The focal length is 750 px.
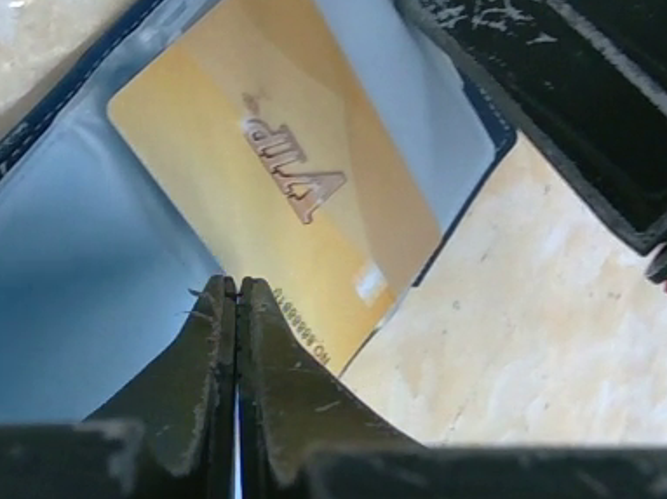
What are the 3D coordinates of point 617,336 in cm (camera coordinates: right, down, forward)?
(10.6, 3.2, 30.3)

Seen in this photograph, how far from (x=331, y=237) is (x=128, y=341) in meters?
0.052

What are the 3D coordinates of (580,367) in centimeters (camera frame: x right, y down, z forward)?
(8.9, 4.3, 29.1)

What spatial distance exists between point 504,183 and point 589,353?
3.61 inches

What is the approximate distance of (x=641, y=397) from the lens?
0.328m

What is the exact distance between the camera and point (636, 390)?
323 millimetres

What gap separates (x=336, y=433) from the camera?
0.079 metres

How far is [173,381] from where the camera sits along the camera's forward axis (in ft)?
0.304

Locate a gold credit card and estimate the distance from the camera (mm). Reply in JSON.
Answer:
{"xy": [272, 167], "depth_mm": 161}

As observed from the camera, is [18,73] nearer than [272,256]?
Yes

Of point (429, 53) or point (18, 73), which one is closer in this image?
point (18, 73)

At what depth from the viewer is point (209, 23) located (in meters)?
0.147

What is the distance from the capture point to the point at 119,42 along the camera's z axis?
143 millimetres

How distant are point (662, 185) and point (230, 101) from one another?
3.40 inches

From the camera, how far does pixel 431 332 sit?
0.231 metres

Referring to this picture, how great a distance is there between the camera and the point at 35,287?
5.36 inches

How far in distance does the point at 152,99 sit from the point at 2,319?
50mm

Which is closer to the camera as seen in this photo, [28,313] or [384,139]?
[28,313]
